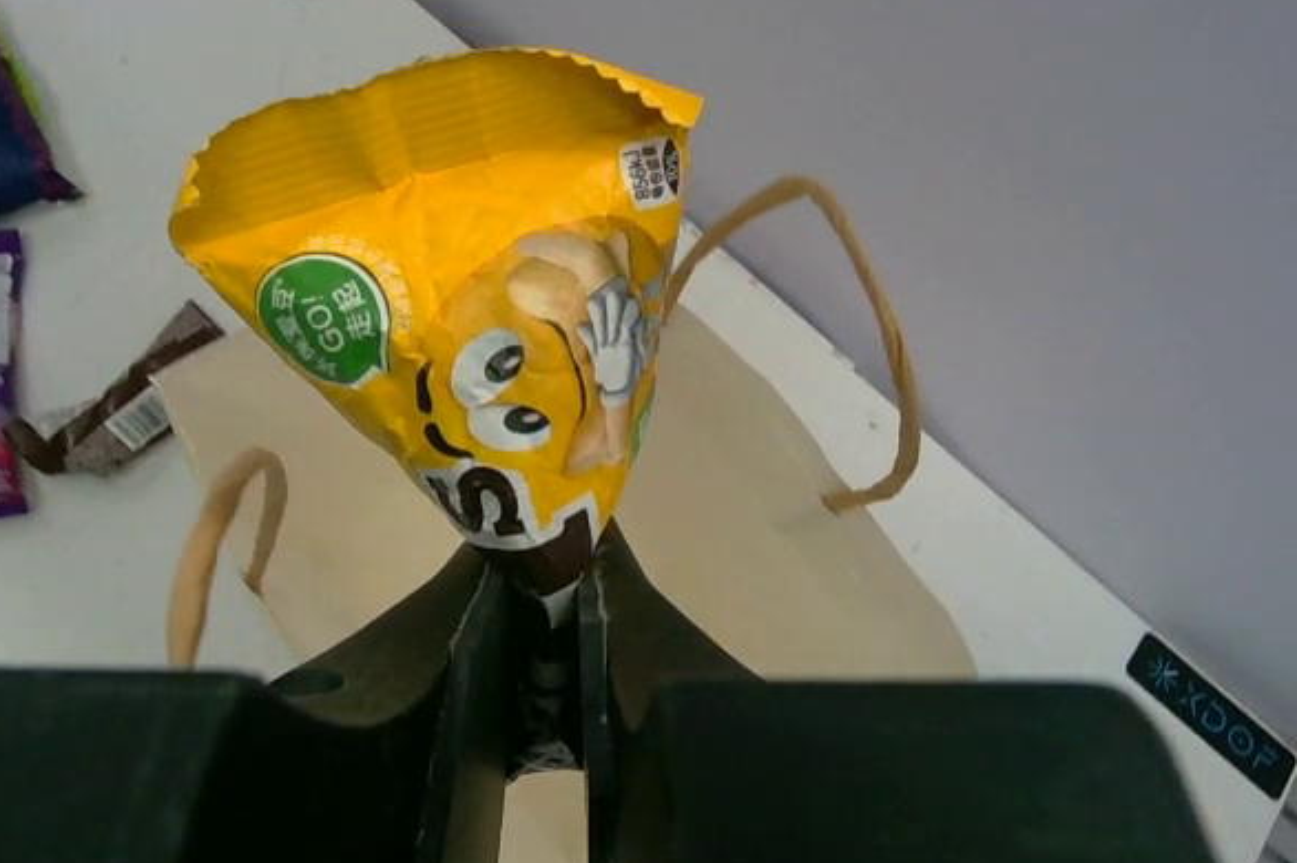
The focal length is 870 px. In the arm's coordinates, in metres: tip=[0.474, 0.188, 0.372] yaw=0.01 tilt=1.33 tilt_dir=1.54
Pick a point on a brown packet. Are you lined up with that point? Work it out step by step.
Brown packet: pixel (98, 437)
Spot straight below the gripper: (552, 525)
Error right in the picture ≈ -0.211 m
Error up in the picture ≈ 0.141 m
Picture right, in the arm's axes = (cos(yaw), sin(yaw)) = (cos(0.01), sin(0.01)) = (1.000, 0.010)
Picture up, in the arm's axes = (-sin(yaw), cos(yaw)) = (-0.010, 1.000)
Move = error right × picture right + error up × picture up = -0.211 × (1.000, 0.010) + 0.141 × (-0.010, 1.000) = (-0.212, 0.139) m
Target = tip + move = (0.474, 0.188) + (-0.212, 0.139) = (0.262, 0.327) m
Distance to move = √((-0.212)² + 0.139²) = 0.254 m
Lined up (within 0.02 m)? 0.254 ≥ 0.02, so no
